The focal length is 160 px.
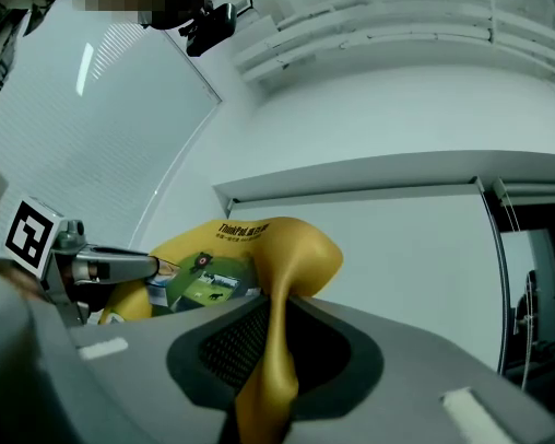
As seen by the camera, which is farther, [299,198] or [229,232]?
[299,198]

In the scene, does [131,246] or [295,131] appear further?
[295,131]

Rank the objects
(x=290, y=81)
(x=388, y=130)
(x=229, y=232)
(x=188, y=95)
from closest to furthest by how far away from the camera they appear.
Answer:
(x=229, y=232), (x=388, y=130), (x=188, y=95), (x=290, y=81)

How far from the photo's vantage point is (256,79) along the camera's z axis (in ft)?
4.120

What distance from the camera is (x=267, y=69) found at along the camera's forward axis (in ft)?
3.350

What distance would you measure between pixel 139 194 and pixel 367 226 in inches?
38.43

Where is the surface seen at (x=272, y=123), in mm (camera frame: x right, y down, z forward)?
(-36, -665, 1008)

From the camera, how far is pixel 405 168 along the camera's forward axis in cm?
51.3

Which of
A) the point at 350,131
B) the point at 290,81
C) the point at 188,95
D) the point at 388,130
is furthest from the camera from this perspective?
the point at 290,81

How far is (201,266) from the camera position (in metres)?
0.183

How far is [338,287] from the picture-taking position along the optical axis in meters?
0.537

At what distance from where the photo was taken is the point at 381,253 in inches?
20.26

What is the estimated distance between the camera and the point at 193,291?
163 millimetres

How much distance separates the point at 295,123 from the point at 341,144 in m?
0.392

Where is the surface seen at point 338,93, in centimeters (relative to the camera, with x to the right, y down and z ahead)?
(38.0, -81.2, 84.6)

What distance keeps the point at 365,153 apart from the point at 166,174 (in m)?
0.905

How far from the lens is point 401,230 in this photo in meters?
0.509

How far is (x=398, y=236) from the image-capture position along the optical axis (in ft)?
1.664

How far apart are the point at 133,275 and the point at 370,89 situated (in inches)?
49.27

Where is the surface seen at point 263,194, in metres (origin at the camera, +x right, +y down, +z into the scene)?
(-0.075, -0.152, 0.891)

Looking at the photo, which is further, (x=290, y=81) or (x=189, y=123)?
(x=290, y=81)

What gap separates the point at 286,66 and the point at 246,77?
1.343 feet

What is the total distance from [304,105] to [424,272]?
1115 millimetres
